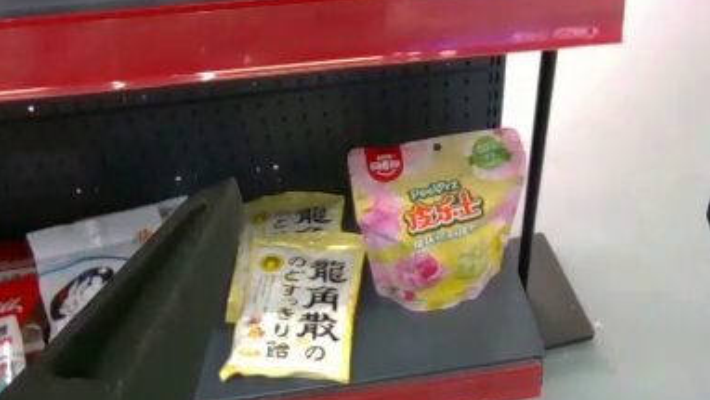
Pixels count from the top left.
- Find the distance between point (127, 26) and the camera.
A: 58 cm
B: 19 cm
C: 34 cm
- C
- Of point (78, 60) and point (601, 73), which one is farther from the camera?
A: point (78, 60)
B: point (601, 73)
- B
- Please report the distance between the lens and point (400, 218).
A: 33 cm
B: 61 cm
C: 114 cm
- B
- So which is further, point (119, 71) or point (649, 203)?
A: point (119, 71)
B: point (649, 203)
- B
